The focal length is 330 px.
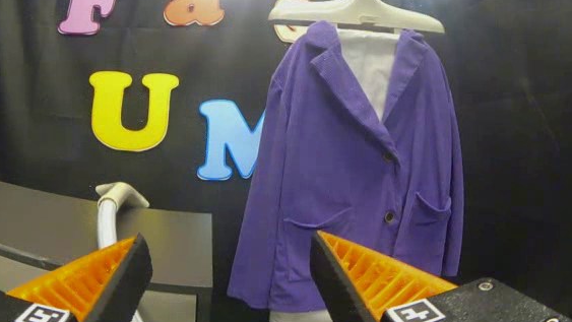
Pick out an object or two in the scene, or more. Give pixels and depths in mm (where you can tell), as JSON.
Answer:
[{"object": "purple jacket", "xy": [356, 176], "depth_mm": 569}, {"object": "pale hanger", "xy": [357, 12]}, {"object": "grey cabinet", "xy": [46, 227], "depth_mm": 407}]

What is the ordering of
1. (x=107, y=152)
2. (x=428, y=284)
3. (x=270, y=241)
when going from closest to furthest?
(x=428, y=284), (x=270, y=241), (x=107, y=152)

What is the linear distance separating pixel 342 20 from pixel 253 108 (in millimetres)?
562

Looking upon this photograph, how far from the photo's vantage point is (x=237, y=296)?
2.034 feet

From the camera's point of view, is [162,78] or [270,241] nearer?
[270,241]

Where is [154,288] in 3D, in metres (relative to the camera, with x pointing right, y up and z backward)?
(-0.145, -0.185, -0.354)

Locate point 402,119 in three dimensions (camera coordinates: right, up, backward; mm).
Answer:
(215, 78, -581)

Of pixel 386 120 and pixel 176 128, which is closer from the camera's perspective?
pixel 386 120

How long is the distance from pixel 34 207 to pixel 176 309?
339mm

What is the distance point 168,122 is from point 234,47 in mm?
381

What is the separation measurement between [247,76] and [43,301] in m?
1.087

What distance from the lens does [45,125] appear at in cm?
90.2

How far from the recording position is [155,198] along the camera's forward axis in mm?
1013

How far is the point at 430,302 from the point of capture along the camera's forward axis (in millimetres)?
85

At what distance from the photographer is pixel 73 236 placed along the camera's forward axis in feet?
1.327

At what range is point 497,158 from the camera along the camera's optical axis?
0.880 meters

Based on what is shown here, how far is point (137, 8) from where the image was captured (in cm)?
99.2

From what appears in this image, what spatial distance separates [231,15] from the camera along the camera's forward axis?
1.082 meters
